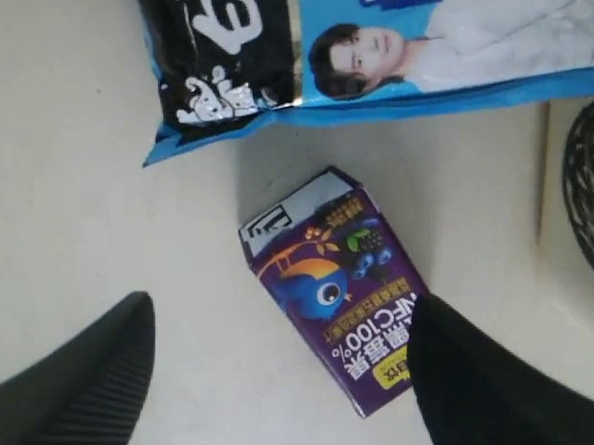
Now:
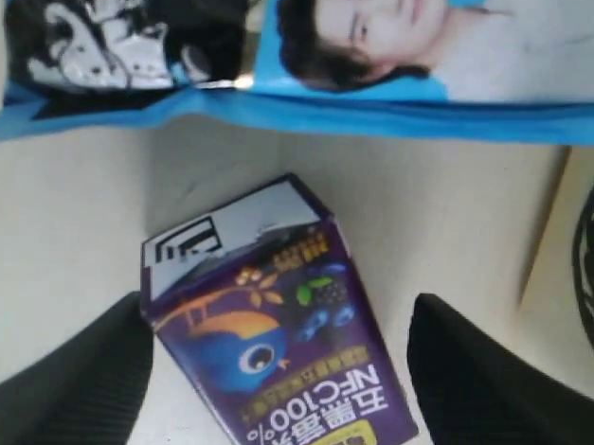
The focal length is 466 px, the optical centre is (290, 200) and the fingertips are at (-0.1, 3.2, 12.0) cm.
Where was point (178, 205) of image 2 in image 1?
[259, 201]
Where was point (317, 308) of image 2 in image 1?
[364, 252]
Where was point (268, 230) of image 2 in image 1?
[320, 204]
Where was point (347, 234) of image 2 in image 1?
[375, 198]
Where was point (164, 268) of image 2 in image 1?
[257, 240]
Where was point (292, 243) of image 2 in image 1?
[337, 206]
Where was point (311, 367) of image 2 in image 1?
[368, 299]
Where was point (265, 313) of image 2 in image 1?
[328, 259]
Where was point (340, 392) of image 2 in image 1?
[394, 317]
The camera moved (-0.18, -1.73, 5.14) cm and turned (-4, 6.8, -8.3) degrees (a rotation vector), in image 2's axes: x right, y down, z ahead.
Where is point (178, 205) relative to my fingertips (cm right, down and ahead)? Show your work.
Match in image 1: (259, 201)
Lens distortion: small
Without the rotation = (259, 201) rotated by (4, -6.8, 8.3) degrees = (205, 160)
Shift in y = 160 − 205 = -45 px
Pixels from centre = 160 − 200 = -40 px
Depth = (focal length × move down − pixels from centre × move ahead) / shift = (466 × (-1.73) − (-40) × 5.14) / (-45) = (-806.18 − (-205.6)) / (-45) = -600.58 / (-45) = 13.3 cm
Right of the camera = (x − centre x) × depth / focal length = (178 − 290) × 13.3 / 466 = -3.2 cm
Down from the camera = (y − centre y) × depth / focal length = (205 − 200) × 13.3 / 466 = 0.1 cm
From the fingertips = (right, down, depth) − fingertips = (-3.2, 0.1, 13.3) − (-0.1, 3.2, 12.0) = (-3.1, -3.1, 1.3) cm
Between the fingers? no
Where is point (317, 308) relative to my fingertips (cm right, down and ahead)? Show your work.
Match in image 1: (364, 252)
Lens distortion: small
Without the rotation = (364, 252) rotated by (4, -6.8, 8.3) degrees = (302, 225)
Shift in y = 225 − 308 = -83 px
Pixels from centre = 225 − 200 = 25 px
Depth = (focal length × move down − pixels from centre × move ahead) / shift = (466 × (-1.73) − 25 × 5.14) / (-83) = (-806.18 − 128.5) / (-83) = -934.68 / (-83) = 11.3 cm
Right of the camera = (x − centre x) × depth / focal length = (317 − 290) × 11.3 / 466 = 0.7 cm
Down from the camera = (y − centre y) × depth / focal length = (308 − 200) × 11.3 / 466 = 2.6 cm
From the fingertips = (right, down, depth) − fingertips = (0.7, 2.6, 11.3) − (-0.1, 3.2, 12.0) = (0.8, -0.6, -0.7) cm
Between the fingers? yes
